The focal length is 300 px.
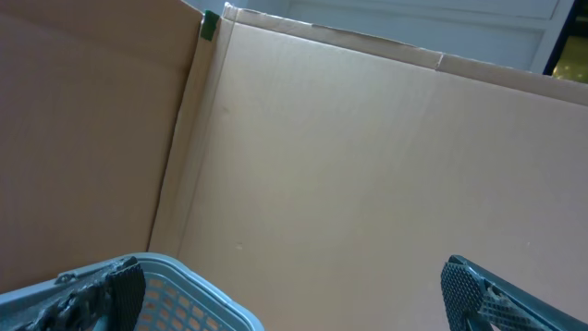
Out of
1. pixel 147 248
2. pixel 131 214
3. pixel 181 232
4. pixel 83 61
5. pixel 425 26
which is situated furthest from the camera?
pixel 425 26

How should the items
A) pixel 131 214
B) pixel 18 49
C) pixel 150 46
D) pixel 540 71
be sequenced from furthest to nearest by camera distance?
1. pixel 540 71
2. pixel 131 214
3. pixel 150 46
4. pixel 18 49

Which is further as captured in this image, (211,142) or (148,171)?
(211,142)

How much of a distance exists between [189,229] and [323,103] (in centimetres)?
50.3

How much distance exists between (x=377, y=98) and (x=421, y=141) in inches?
4.87

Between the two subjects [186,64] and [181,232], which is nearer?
[186,64]

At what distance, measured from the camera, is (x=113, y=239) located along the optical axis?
656 mm

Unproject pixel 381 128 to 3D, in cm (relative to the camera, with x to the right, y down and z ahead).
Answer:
(18.0, -7.7, 61.7)

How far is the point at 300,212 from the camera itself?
2.289ft

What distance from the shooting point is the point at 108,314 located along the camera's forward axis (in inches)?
3.17

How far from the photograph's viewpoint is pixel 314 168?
67.9 centimetres

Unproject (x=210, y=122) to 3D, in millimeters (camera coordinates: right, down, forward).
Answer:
(-218, -112, 781)

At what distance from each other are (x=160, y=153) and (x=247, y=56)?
313 mm

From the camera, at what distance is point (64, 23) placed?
47.5 centimetres

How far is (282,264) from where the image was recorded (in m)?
0.724

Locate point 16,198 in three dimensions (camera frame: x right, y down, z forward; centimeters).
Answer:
(-44.7, 5.3, 47.8)

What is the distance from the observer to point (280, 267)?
0.727 meters

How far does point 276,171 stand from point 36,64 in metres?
0.471

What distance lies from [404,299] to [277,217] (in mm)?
325

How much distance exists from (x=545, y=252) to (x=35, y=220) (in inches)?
34.95

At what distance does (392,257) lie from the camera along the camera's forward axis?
62.1 cm

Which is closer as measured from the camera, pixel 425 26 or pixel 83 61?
pixel 83 61

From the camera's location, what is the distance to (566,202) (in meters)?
0.502
